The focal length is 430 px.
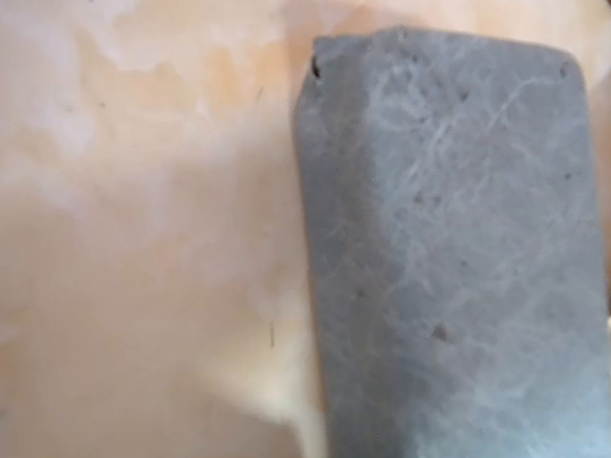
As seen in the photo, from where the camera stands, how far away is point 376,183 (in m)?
0.08

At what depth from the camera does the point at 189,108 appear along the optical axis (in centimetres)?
9.0

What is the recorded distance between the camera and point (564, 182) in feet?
0.32

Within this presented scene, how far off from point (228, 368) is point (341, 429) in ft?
0.09

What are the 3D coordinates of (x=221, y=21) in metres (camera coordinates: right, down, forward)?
(-0.018, -0.041, 0.095)

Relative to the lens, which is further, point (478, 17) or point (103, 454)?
point (478, 17)

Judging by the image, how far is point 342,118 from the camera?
0.09m

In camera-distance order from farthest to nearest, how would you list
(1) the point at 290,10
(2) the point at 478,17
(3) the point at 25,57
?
(2) the point at 478,17 > (1) the point at 290,10 > (3) the point at 25,57

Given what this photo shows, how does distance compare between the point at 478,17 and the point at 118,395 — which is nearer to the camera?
the point at 118,395

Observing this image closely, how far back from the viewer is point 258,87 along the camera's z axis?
98 mm

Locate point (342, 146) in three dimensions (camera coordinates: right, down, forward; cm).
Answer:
(0.7, -1.5, 8.5)

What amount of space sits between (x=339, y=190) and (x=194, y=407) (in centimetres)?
5.1

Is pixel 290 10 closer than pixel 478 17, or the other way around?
pixel 290 10

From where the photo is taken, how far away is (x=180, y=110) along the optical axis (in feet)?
0.29

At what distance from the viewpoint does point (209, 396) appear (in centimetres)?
8.8

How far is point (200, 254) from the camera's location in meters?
0.09

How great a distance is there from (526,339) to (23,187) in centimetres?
9.8

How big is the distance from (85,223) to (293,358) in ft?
0.17

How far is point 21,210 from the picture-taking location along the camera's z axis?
0.07m

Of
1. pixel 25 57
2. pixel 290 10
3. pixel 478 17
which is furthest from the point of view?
pixel 478 17

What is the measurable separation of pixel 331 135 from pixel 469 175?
0.03 m

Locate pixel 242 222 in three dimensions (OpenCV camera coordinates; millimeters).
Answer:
(-14, -1, 94)

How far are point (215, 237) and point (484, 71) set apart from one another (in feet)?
0.21
